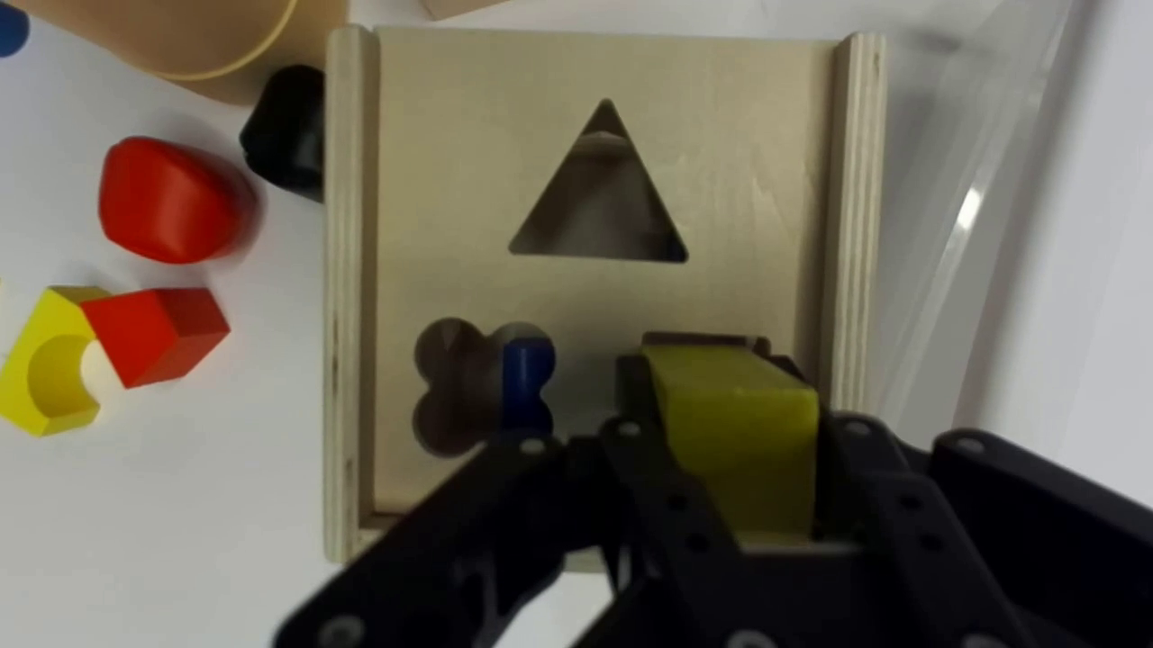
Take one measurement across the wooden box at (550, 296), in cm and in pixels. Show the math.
True size ≈ 14.2 cm
Edge pixels: (326, 293), (868, 301)
Size in pixels = sqrt((868 - 326)^2 + (301 - 293)^2) = 542 px
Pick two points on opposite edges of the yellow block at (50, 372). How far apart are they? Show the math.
True size ≈ 6.6 cm
Edge pixels: (45, 435), (58, 287)
Size in pixels = sqrt((58 - 45)^2 + (435 - 287)^2) = 149 px
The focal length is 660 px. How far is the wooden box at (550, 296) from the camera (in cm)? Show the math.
Depth = focal length * true size / size in pixels = 660 * 14.2 / 542 = 17.3 cm
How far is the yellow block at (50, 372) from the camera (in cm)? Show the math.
Depth = focal length * true size / size in pixels = 660 * 6.6 / 149 = 29.2 cm
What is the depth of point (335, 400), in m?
0.168
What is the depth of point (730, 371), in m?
0.150
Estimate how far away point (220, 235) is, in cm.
28.0
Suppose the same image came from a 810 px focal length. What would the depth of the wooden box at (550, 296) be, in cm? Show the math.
Depth = focal length * true size / size in pixels = 810 * 14.2 / 542 = 21.2 cm
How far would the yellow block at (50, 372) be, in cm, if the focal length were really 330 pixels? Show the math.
Depth = focal length * true size / size in pixels = 330 * 6.6 / 149 = 14.6 cm
